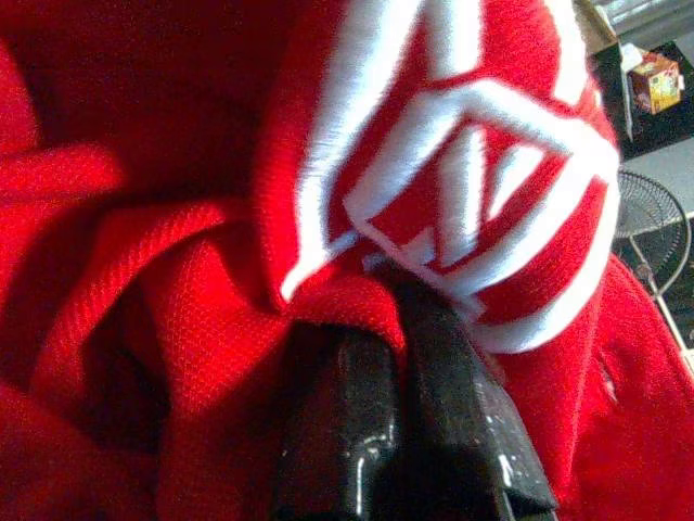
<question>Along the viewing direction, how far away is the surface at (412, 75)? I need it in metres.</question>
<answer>0.061</answer>
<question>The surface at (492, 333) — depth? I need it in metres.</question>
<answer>0.079</answer>
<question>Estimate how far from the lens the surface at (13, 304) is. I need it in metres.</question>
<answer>0.079</answer>
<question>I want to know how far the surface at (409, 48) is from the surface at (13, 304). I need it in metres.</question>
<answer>0.081</answer>
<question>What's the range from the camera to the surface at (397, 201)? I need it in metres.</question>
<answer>0.069</answer>
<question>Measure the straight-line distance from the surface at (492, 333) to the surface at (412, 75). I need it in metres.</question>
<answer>0.047</answer>
